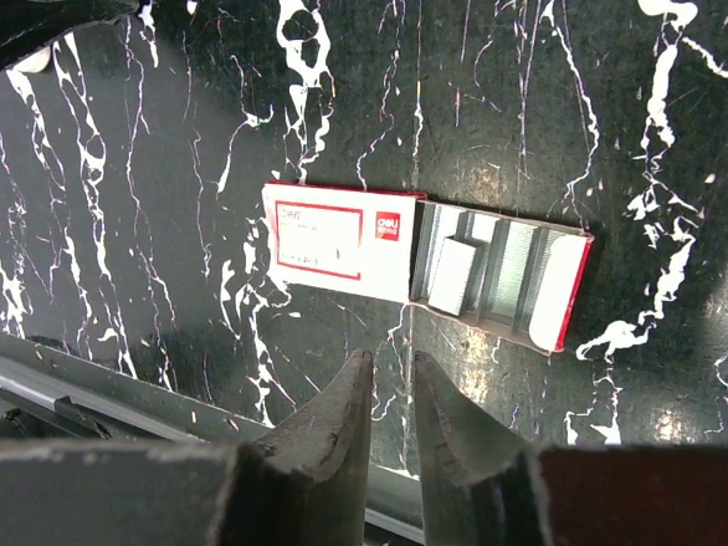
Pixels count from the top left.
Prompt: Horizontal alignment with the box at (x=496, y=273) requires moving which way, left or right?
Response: Right.

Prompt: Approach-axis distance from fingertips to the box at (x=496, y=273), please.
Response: 1.4 in.

